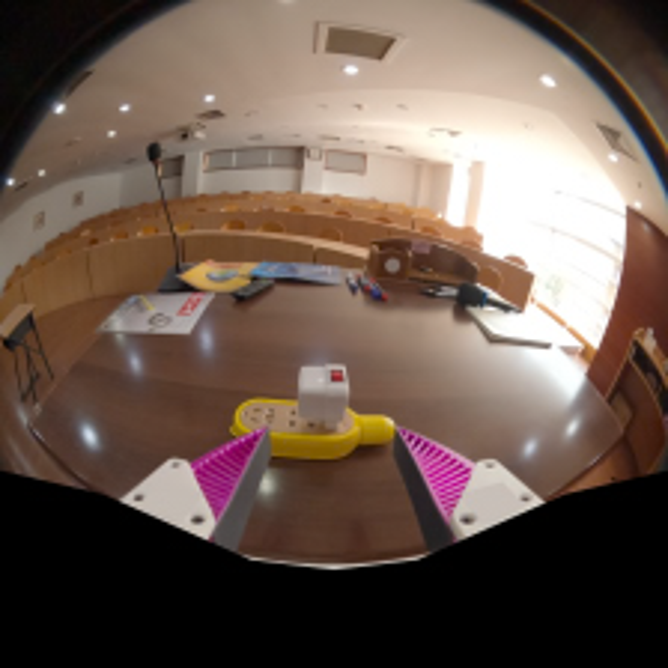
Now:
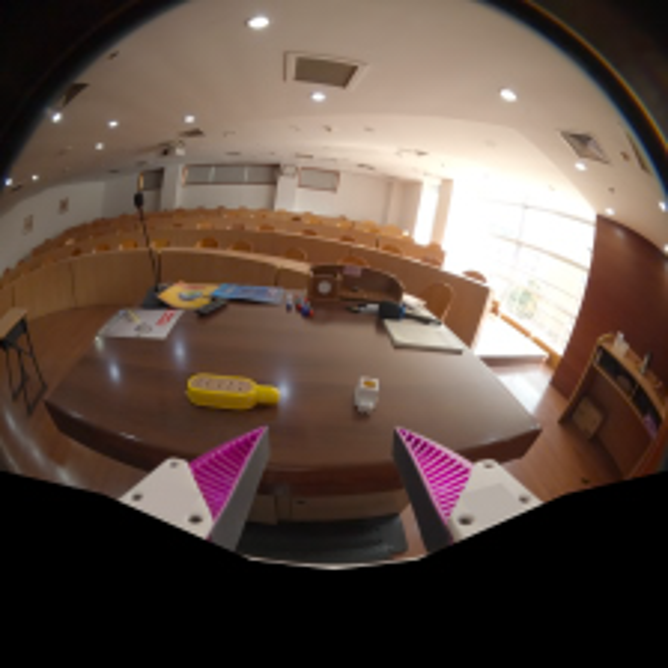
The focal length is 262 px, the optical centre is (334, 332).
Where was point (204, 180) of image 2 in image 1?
[226, 165]
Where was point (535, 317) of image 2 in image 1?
[570, 307]
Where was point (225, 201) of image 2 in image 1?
[249, 186]
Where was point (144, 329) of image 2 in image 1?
[161, 321]
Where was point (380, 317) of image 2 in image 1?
[460, 303]
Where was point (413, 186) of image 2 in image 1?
[443, 168]
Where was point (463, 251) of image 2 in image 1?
[501, 235]
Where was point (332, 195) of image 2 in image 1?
[360, 177]
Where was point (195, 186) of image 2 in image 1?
[217, 171]
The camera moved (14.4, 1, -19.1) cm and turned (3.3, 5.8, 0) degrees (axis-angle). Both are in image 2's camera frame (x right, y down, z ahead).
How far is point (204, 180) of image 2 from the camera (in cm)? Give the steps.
Match in image 1: (226, 165)
Lens distortion: too large to triangulate
Depth: about 611.2 cm
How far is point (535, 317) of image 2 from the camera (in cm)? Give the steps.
Match in image 1: (570, 307)
Lens distortion: too large to triangulate
Depth: about 366.5 cm
